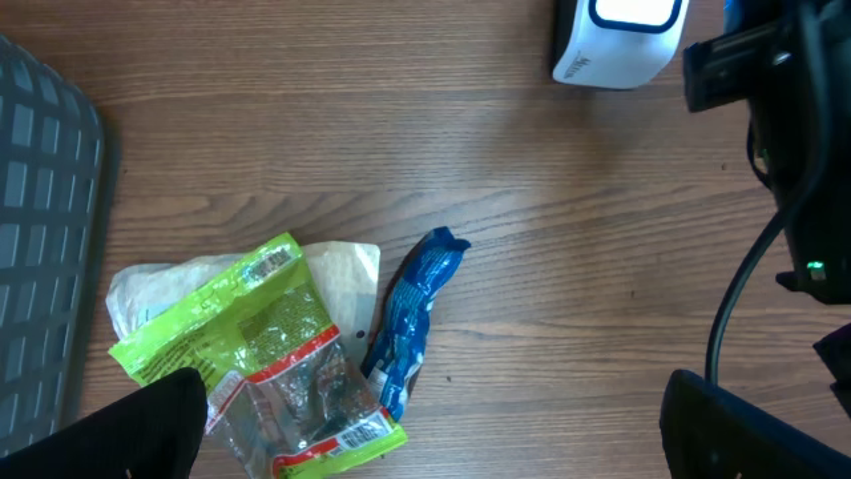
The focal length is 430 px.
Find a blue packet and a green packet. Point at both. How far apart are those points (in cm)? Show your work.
Blue packet: at (432, 261), depth ≈ 34.4 cm
Green packet: at (299, 419), depth ≈ 31.8 cm
Gap in the image plane ≈ 15.2 cm
Depth gap = 34.4 - 31.8 = 2.6 cm
Straight-line distance = √(gap in the image plane² + depth gap²) = √(15.2² + 2.6²) = 15.4 cm
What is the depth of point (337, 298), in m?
0.379
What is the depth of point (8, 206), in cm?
24.8
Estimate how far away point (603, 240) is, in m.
0.400
